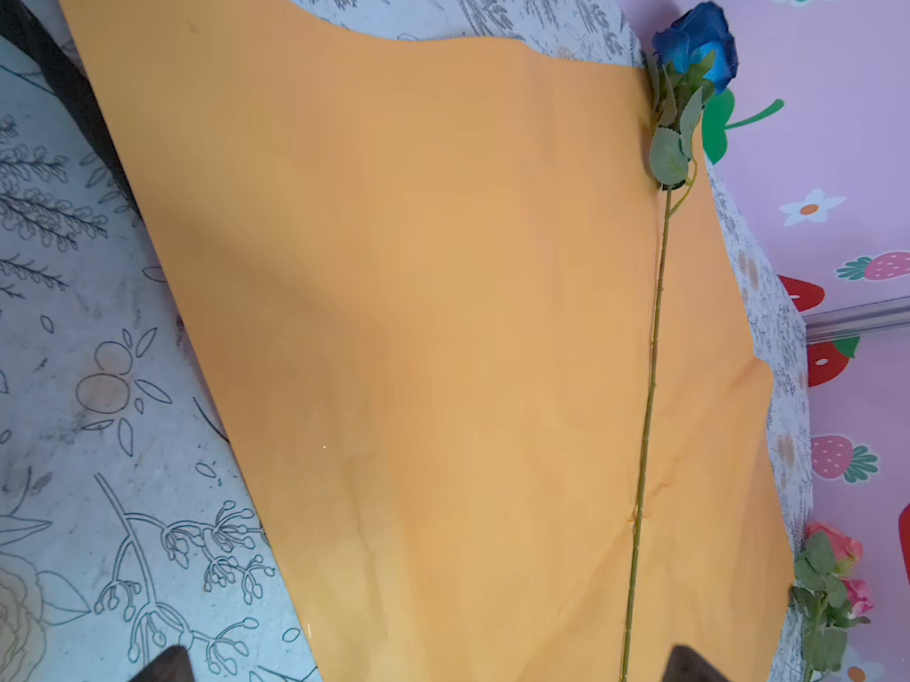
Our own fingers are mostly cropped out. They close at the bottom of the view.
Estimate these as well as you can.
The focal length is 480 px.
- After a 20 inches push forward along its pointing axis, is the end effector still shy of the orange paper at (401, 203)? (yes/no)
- no
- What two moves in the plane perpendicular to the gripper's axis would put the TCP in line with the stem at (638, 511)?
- 5.8 inches to the right, 5.0 inches down
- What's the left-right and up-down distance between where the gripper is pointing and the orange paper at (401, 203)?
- 0.4 inches to the left, 2.5 inches up
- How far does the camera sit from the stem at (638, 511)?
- approximately 13.1 inches
